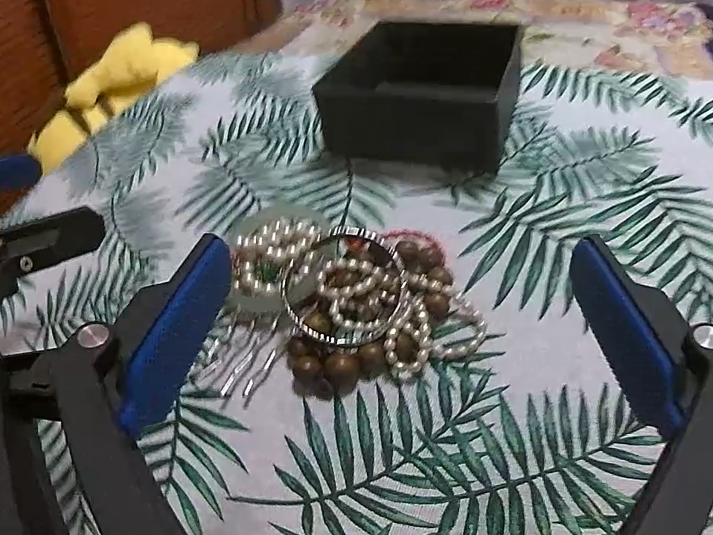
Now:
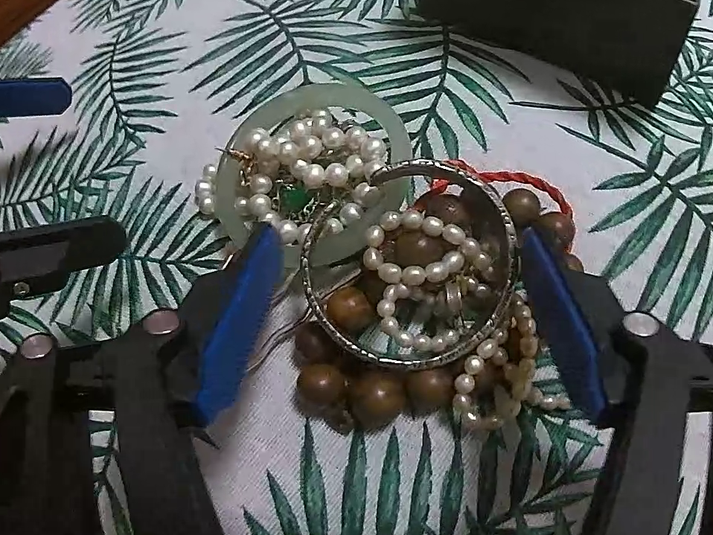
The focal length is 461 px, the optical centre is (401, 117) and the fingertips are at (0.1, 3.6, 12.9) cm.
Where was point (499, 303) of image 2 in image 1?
[399, 298]
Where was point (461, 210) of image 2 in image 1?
[367, 255]
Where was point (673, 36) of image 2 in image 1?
[493, 126]
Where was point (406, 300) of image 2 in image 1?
[347, 310]
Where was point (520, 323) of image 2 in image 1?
[415, 307]
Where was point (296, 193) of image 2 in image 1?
[270, 268]
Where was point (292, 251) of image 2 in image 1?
[275, 300]
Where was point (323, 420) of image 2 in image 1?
[313, 394]
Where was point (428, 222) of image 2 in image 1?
[349, 263]
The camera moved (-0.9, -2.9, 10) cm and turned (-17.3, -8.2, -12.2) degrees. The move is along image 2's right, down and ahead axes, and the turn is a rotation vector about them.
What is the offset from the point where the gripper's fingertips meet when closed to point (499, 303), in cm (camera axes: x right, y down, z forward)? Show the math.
In image 1: (399, 298)
Lens distortion: large, but it mostly cancels out here
Without the rotation = (399, 298) rotated by (17.3, 8.2, 12.2) degrees = (442, 154)
Parallax in y = 154 - 303 = -149 px
Pixels from centre = 154 - 117 = 37 px
Depth = (focal length * move down - pixels from centre * move ahead) / parallax = (461 * (-2.9) - 37 * 10) / (-149) = (-1336.9 - 370) / (-149) = -1706.9 / (-149) = 11.5 cm
Right of the camera ≈ 2.7 cm
Down from the camera ≈ 5.0 cm
From the fingertips = (right, down, depth) - fingertips = (2.7, 5.0, 11.5) - (0.1, 3.6, 12.9) = (2.6, 1.4, -1.4) cm
Between the fingers? maybe
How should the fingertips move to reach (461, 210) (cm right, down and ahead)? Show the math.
In image 1: (367, 255)
Lens distortion: small
Without the rotation = (367, 255) rotated by (17.3, 8.2, 12.2) degrees = (420, 110)
Parallax in y = 110 - 210 = -100 px
Pixels from centre = 110 - 117 = -7 px
Depth = (focal length * move down - pixels from centre * move ahead) / parallax = (461 * (-2.9) - (-7) * 10) / (-100) = (-1336.9 - (-70)) / (-100) = -1266.9 / (-100) = 12.7 cm
Right of the camera = (x - centre x) * depth / focal length = (461 - 401) * 12.7 / 461 = 1.7 cm
Down from the camera = (y - centre y) * depth / focal length = (210 - 117) * 12.7 / 461 = 2.6 cm
From the fingertips = (right, down, depth) - fingertips = (1.7, 2.6, 12.7) - (0.1, 3.6, 12.9) = (1.6, -1.0, -0.2) cm
Between the fingers? maybe
